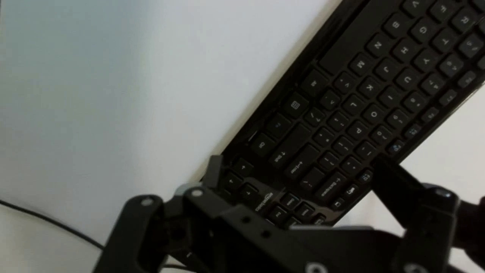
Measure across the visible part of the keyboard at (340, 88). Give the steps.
Real size ≈ 13.4 cm
Edge pixels: (299, 55), (415, 148)
Apparent size = sqrt((415 - 299)^2 + (148 - 55)^2) = 149 px
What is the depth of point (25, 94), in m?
0.25
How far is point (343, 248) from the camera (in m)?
0.09
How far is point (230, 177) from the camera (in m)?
0.27
